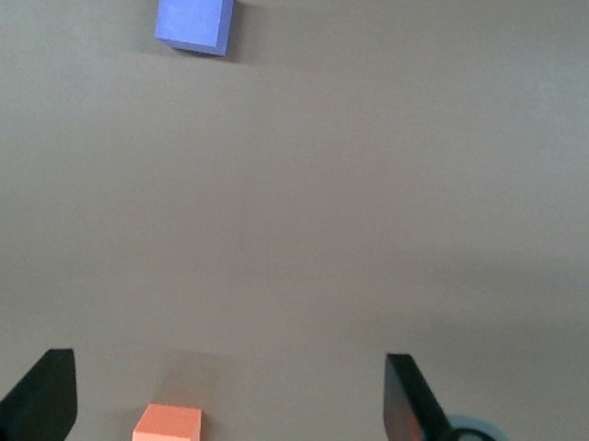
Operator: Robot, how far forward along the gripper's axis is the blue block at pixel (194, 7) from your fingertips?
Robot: Something like 13.6 inches.
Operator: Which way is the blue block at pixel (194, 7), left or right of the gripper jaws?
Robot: The answer is left.
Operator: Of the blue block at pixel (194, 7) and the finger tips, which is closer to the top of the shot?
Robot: The blue block at pixel (194, 7) is closer to the top edge than the finger tips.
